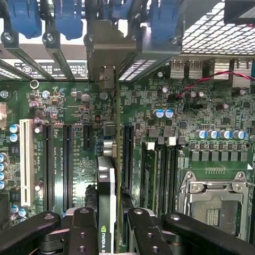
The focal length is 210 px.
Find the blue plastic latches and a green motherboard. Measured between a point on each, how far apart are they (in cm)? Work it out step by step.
Blue plastic latches: pixel (68, 21), depth ≈ 9.0 cm
Green motherboard: pixel (82, 106), depth ≈ 21.3 cm
Gap across the image ≈ 2.3 cm
Depth gap = 21.3 - 9.0 = 12.3 cm
Distance = sqrt(gap across the image^2 + depth gap^2) = sqrt(2.3^2 + 12.3^2) = 12.5 cm
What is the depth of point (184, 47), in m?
0.160
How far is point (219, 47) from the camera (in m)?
0.157
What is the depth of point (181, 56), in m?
0.180
